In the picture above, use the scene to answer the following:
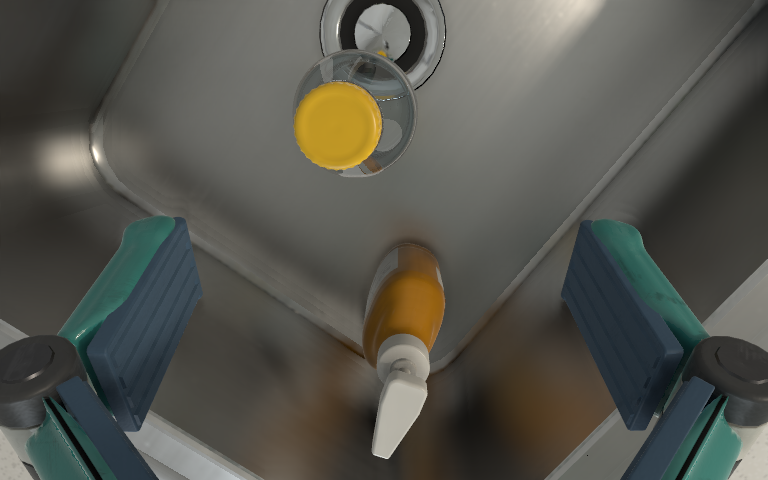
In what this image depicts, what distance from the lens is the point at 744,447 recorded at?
9.3 centimetres

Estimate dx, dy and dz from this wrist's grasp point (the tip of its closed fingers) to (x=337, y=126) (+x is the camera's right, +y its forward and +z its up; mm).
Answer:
(-16, 50, 44)

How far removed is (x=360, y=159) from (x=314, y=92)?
28 millimetres

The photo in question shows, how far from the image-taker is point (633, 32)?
0.374m

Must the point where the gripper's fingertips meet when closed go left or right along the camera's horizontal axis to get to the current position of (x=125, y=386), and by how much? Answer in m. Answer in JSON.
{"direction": "left", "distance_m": 0.048}

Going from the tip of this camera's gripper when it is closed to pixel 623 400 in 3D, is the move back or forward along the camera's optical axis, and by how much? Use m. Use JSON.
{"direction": "back", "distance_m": 0.028}

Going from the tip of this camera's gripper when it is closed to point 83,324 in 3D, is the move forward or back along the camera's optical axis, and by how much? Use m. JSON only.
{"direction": "back", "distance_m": 0.040}

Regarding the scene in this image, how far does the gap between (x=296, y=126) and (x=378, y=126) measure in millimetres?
29

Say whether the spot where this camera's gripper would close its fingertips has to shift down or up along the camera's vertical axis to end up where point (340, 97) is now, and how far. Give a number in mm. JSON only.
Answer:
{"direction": "up", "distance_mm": 54}

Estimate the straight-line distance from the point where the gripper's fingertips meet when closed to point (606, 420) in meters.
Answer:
0.196

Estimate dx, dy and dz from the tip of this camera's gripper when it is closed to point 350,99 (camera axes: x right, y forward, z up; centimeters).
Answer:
(-1.2, 4.7, 5.3)

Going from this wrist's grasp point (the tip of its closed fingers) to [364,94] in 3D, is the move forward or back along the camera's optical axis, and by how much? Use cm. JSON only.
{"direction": "forward", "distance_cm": 4.9}

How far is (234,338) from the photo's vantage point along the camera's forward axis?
0.365 m

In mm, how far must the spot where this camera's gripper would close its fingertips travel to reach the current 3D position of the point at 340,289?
304

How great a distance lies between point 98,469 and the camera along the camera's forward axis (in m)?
0.074

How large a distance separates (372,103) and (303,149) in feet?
0.097

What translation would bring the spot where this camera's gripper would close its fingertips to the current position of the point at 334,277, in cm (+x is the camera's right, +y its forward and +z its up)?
(-4.1, 29.7, -2.7)

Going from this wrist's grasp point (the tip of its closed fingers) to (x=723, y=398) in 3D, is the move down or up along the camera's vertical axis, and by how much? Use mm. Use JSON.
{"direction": "down", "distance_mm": 22}

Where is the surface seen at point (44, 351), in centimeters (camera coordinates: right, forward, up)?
(-5.8, 9.0, -1.9)

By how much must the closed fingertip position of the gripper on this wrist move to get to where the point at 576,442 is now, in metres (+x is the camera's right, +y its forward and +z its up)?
(0.102, 0.141, -0.103)
